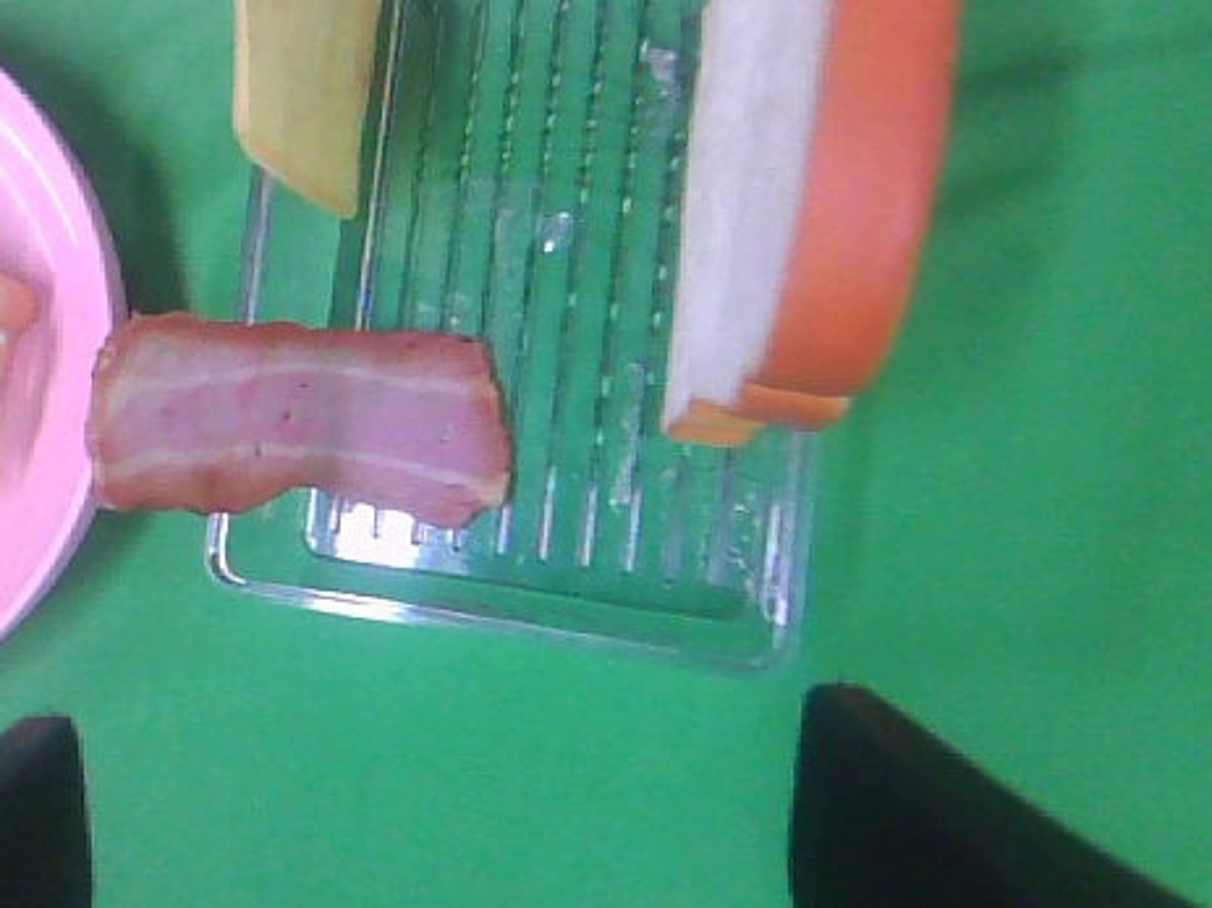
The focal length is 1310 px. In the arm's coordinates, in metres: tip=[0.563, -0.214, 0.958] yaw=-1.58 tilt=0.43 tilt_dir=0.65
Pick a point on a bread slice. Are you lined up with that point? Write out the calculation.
Bread slice: at (833, 11)
Where the gripper would land: (631, 558)
Offset right in the picture: about 0.040 m
Offset up in the picture: about 0.094 m
Picture right, in the arm's axes = (cos(yaw), sin(yaw)) = (cos(-1.58), sin(-1.58)) = (-0.009, -1.000)
Picture up, in the arm's axes = (-sin(yaw), cos(yaw)) = (1.000, -0.009)
Move = offset right * picture right + offset up * picture up = 0.040 * (-0.009, -1.000) + 0.094 * (1.000, -0.009) = (0.094, -0.041) m
Target = tip + move = (0.563, -0.214) + (0.094, -0.041) = (0.657, -0.255) m
Distance to move = sqrt(0.094^2 + (-0.041)^2) = 0.103 m
Lined up (within 0.02 m)? 0.103 >= 0.02, so no
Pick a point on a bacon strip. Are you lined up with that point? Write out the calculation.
Bacon strip: at (218, 417)
Where the gripper would land: (631, 558)
Offset right in the picture: about -0.087 m
Offset up in the picture: about 0.035 m
Picture right, in the arm's axes = (cos(yaw), sin(yaw)) = (cos(-1.58), sin(-1.58)) = (-0.009, -1.000)
Picture up, in the arm's axes = (-sin(yaw), cos(yaw)) = (1.000, -0.009)
Move = offset right * picture right + offset up * picture up = -0.087 * (-0.009, -1.000) + 0.035 * (1.000, -0.009) = (0.036, 0.087) m
Target = tip + move = (0.563, -0.214) + (0.036, 0.087) = (0.599, -0.127) m
Distance to move = sqrt(0.036^2 + 0.087^2) = 0.094 m
Lined up (within 0.02 m)? 0.094 >= 0.02, so no
